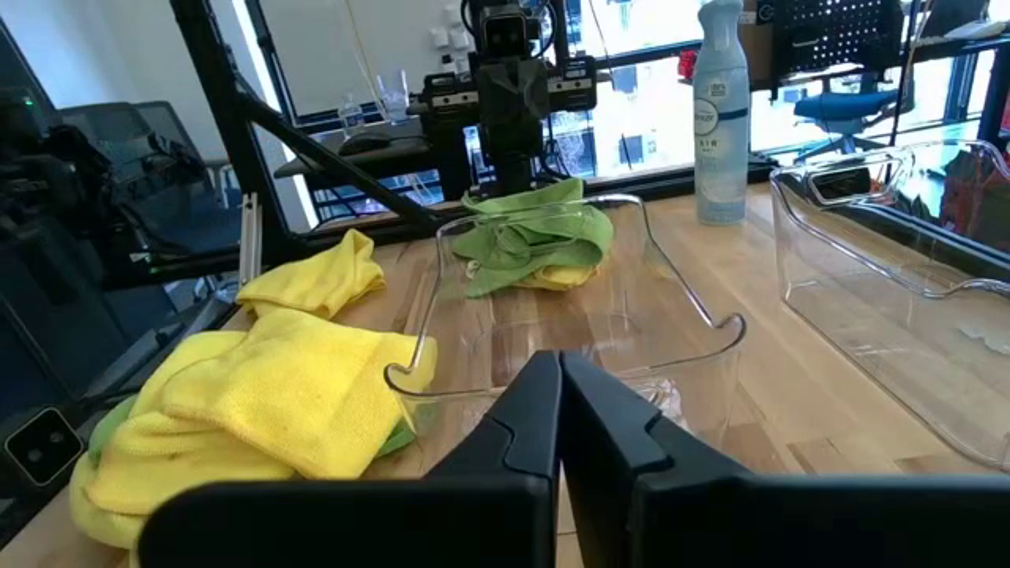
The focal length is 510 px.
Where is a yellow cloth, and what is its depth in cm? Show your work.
Position in the image: (313, 284)
Edge pixels: (259, 315), (369, 259)
Span in pixels = √((369 - 259)² + (315 - 259)²) = 123 px
Actual span ≈ 13.6 cm
Distance from the camera = focal length × actual span / span in pixels = 510 × 13.6 / 123 = 56.4 cm
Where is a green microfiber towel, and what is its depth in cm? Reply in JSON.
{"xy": [562, 239], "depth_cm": 52.2}
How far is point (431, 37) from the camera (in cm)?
360.3
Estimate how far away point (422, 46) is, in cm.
363.2
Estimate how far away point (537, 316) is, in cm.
49.2
